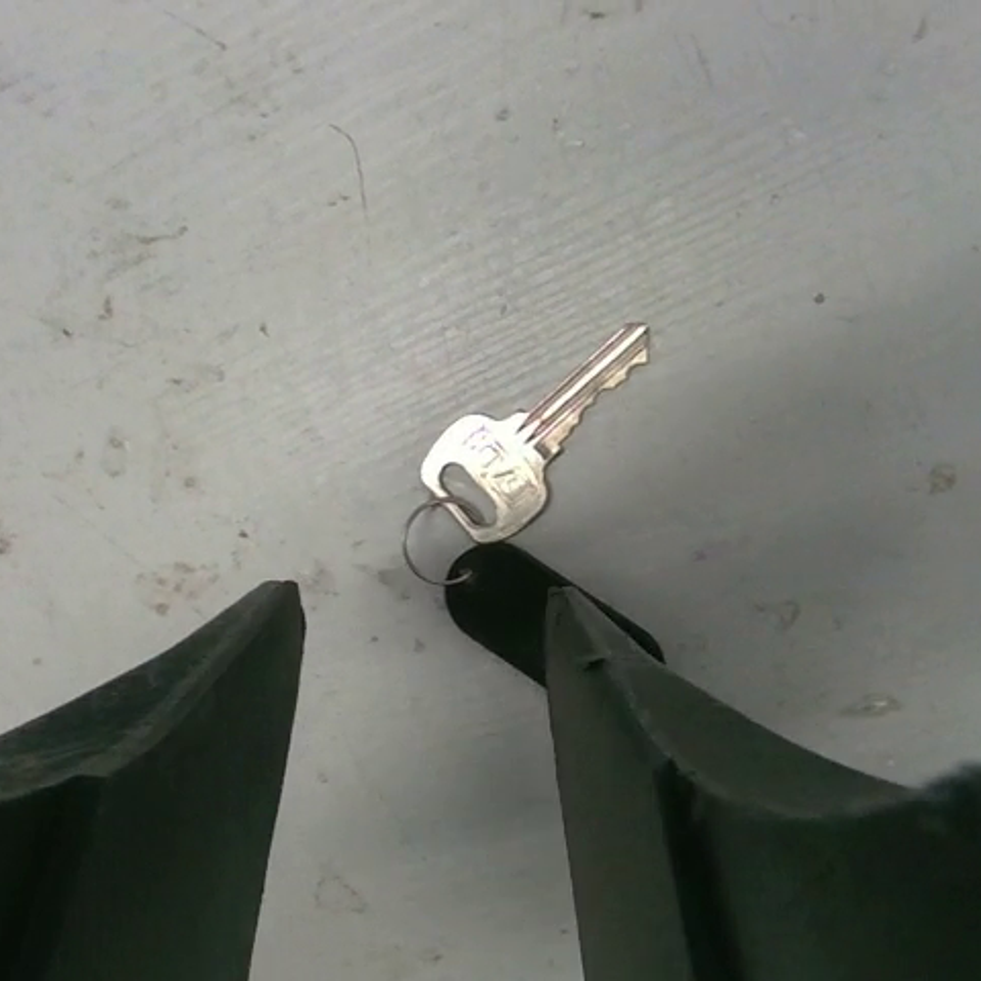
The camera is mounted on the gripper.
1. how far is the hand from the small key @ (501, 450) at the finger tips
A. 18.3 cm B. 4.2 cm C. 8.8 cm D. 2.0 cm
B. 4.2 cm
